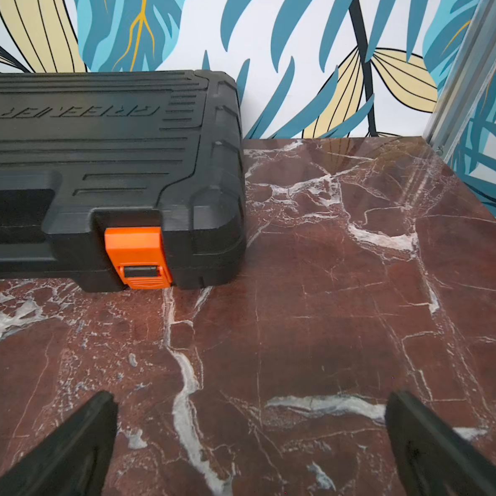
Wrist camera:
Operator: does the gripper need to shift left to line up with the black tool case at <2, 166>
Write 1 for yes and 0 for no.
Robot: 1
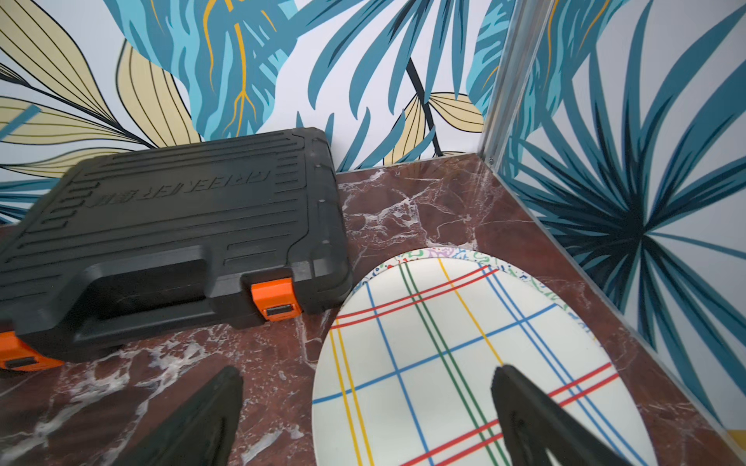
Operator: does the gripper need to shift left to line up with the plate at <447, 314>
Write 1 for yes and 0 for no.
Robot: 0
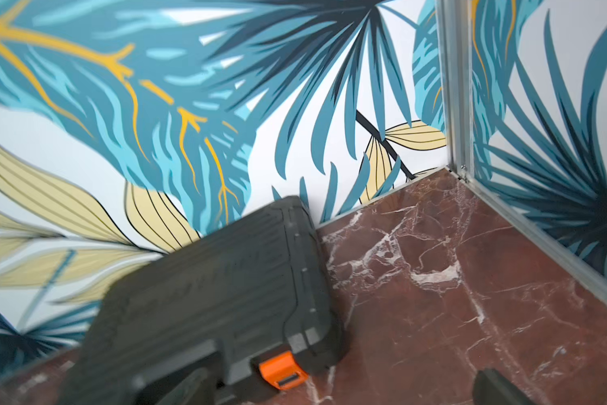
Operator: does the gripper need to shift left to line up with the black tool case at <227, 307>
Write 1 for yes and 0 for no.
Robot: 1
